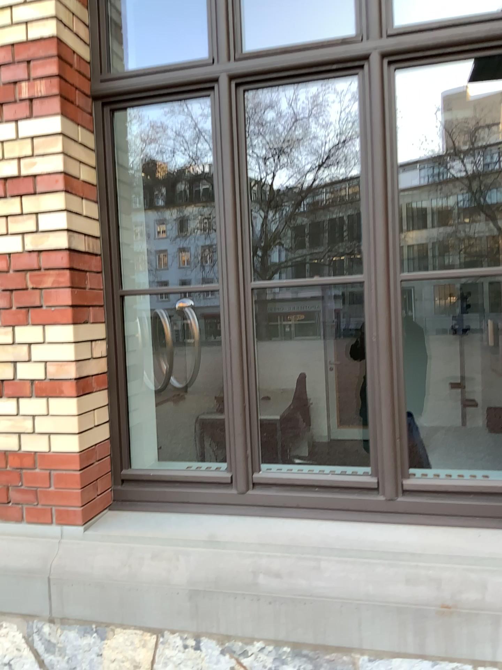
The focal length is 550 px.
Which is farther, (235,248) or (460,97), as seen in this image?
(460,97)

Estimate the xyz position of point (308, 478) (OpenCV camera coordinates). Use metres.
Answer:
(0.23, 0.59, 2.16)

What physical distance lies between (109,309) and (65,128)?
0.73m

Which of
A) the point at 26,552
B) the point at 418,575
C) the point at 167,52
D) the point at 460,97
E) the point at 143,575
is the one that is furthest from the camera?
the point at 167,52

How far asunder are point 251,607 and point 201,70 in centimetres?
197

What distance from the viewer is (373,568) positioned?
5.92 feet

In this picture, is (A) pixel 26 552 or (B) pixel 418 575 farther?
(A) pixel 26 552

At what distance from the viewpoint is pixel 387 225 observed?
6.62ft

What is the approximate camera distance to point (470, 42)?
6.34 feet

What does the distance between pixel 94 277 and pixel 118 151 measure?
2.27 feet

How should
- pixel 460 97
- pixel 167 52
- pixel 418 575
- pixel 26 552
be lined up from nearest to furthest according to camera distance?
pixel 418 575 < pixel 26 552 < pixel 460 97 < pixel 167 52

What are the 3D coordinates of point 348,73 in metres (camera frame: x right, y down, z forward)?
(0.36, -0.95, 2.07)

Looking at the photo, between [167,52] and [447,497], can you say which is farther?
[167,52]

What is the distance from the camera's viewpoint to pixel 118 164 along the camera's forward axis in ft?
8.22

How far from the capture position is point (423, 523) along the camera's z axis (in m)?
1.94

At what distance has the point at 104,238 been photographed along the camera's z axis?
2311 millimetres

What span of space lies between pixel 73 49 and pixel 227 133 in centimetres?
70

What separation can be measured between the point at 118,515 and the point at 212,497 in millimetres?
382

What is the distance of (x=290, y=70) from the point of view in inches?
81.7

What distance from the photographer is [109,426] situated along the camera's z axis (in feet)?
7.54

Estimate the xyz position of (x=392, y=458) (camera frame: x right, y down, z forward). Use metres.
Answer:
(0.53, 0.48, 2.06)

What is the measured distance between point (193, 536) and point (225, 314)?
2.76 ft

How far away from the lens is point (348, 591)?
1.78m
